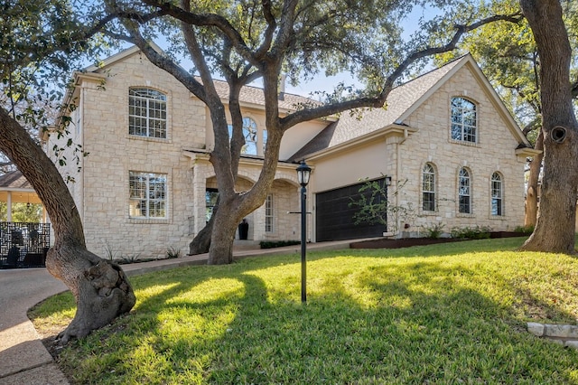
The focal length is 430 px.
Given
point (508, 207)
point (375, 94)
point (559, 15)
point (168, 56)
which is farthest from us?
point (508, 207)

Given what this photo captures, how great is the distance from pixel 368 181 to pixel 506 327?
1112cm

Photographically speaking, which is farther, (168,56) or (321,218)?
(321,218)

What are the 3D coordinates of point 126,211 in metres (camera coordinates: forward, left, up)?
(15.42, 5.86, -0.67)

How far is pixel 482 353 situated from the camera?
13.3 feet

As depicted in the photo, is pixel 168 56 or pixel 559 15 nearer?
pixel 559 15

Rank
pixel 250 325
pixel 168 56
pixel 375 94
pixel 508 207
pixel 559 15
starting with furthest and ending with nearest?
pixel 508 207 > pixel 168 56 > pixel 375 94 > pixel 559 15 > pixel 250 325

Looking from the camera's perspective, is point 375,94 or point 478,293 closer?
point 478,293

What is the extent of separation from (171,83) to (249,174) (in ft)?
15.4

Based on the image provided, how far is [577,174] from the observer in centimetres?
832

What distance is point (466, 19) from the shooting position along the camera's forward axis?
1271cm

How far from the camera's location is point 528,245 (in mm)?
8539

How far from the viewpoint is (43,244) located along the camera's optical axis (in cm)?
1606

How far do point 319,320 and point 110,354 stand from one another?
228 cm

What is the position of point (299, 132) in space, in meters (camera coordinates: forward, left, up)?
(20.12, -0.49, 2.83)

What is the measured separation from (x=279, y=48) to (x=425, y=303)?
6421mm

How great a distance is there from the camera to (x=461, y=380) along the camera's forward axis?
142 inches

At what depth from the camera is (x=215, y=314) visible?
5406mm

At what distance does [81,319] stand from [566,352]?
5578 mm

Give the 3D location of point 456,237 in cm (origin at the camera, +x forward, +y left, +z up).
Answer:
(1498, -589, -157)

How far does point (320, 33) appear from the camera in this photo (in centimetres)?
1269

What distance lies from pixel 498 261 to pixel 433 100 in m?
10.1

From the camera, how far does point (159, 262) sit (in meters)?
12.9
